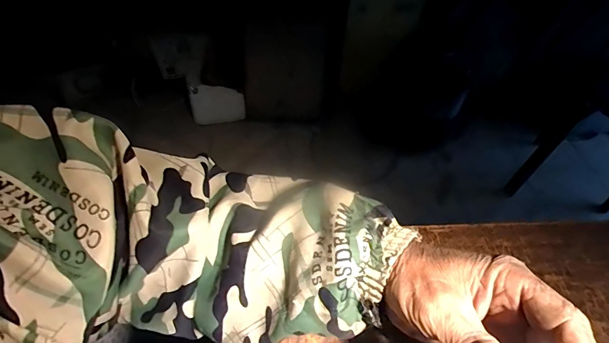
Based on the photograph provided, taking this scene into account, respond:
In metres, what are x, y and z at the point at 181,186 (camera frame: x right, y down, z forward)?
(-0.101, 0.012, 0.327)

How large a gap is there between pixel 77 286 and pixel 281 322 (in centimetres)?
13.9

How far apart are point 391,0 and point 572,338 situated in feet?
4.922

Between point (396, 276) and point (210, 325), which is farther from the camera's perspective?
point (210, 325)

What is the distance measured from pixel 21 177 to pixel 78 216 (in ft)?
0.153

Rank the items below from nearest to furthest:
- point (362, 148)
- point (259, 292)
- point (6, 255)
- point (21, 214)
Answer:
point (6, 255) < point (21, 214) < point (259, 292) < point (362, 148)

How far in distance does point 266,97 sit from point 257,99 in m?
0.035

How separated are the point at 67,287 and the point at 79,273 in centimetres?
1.1

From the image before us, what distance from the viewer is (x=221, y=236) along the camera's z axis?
1.042 ft

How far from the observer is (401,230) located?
28.1 centimetres

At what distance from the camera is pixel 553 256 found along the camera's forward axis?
391 millimetres

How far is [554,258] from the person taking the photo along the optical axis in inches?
15.36

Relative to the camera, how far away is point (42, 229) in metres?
0.266

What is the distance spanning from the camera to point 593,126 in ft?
5.327

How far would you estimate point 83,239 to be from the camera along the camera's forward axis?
0.898 feet

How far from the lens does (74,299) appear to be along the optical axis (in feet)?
0.879

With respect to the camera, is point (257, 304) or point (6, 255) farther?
point (257, 304)

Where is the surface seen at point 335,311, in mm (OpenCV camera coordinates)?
(21, 93, 264)

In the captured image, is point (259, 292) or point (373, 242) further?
point (259, 292)

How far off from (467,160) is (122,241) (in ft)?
5.175

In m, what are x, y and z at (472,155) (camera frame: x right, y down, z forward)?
(0.708, -0.067, 1.679)

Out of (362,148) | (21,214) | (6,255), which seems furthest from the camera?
(362,148)

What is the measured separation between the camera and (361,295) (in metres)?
0.272
